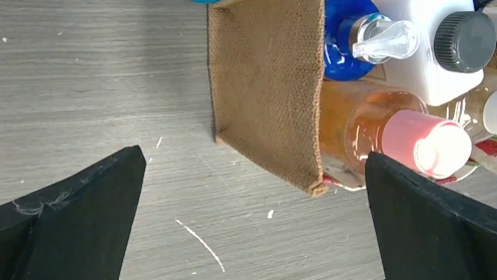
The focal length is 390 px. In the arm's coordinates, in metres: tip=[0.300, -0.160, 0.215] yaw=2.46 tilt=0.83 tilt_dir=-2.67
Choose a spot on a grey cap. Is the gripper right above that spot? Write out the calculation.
Grey cap: pixel (465, 42)
Spot straight below the gripper: (157, 100)
Gap right in the picture ≈ 0.138 m
Gap up in the picture ≈ 0.047 m
Picture right, in the arm's axes = (cos(yaw), sin(yaw)) = (cos(2.46), sin(2.46)) = (-0.777, 0.630)
Picture up, in the arm's axes = (-sin(yaw), cos(yaw)) = (-0.630, -0.777)
Move = gap right × picture right + gap up × picture up = 0.138 × (-0.777, 0.630) + 0.047 × (-0.630, -0.777) = (-0.137, 0.050) m
Goal = tip + move = (0.300, -0.160) + (-0.137, 0.050) = (0.163, -0.110) m
Length of the move = √((-0.137)² + 0.050²) = 0.146 m
Lined up (within 0.02 m)? 0.146 ≥ 0.02, so no
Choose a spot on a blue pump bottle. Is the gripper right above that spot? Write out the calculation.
Blue pump bottle: pixel (345, 36)
Spot straight below the gripper: (157, 100)
Gap right in the picture ≈ 0.082 m
Gap up in the picture ≈ 0.050 m
Picture right, in the arm's axes = (cos(yaw), sin(yaw)) = (cos(2.46), sin(2.46)) = (-0.777, 0.630)
Picture up, in the arm's axes = (-sin(yaw), cos(yaw)) = (-0.630, -0.777)
Move = gap right × picture right + gap up × picture up = 0.082 × (-0.777, 0.630) + 0.050 × (-0.630, -0.777) = (-0.095, 0.013) m
Goal = tip + move = (0.300, -0.160) + (-0.095, 0.013) = (0.205, -0.147) m
Length of the move = √((-0.095)² + 0.013²) = 0.096 m
Lined up (within 0.02 m)? 0.096 ≥ 0.02, so no
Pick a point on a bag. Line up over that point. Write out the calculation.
Bag: pixel (265, 71)
Spot straight below the gripper: (157, 100)
Gap right in the picture ≈ 0.055 m
Gap up in the picture ≈ 0.027 m
Picture right, in the arm's axes = (cos(yaw), sin(yaw)) = (cos(2.46), sin(2.46)) = (-0.777, 0.630)
Picture up, in the arm's axes = (-sin(yaw), cos(yaw)) = (-0.630, -0.777)
Move = gap right × picture right + gap up × picture up = 0.055 × (-0.777, 0.630) + 0.027 × (-0.630, -0.777) = (-0.060, 0.014) m
Goal = tip + move = (0.300, -0.160) + (-0.060, 0.014) = (0.240, -0.146) m
Length of the move = √((-0.060)² + 0.014²) = 0.062 m
Lined up already (within 0.02 m)? 0.062 ≥ 0.02, so no
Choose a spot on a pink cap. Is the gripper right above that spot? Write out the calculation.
Pink cap: pixel (412, 140)
Spot straight below the gripper: (157, 100)
Gap right in the picture ≈ 0.092 m
Gap up in the picture ≈ -0.002 m
Picture right, in the arm's axes = (cos(yaw), sin(yaw)) = (cos(2.46), sin(2.46)) = (-0.777, 0.630)
Picture up, in the arm's axes = (-sin(yaw), cos(yaw)) = (-0.630, -0.777)
Move = gap right × picture right + gap up × picture up = 0.092 × (-0.777, 0.630) + (-0.002) × (-0.630, -0.777) = (-0.070, 0.060) m
Goal = tip + move = (0.300, -0.160) + (-0.070, 0.060) = (0.230, -0.100) m
Length of the move = √((-0.070)² + 0.060²) = 0.092 m
Lined up (within 0.02 m)? 0.092 ≥ 0.02, so no
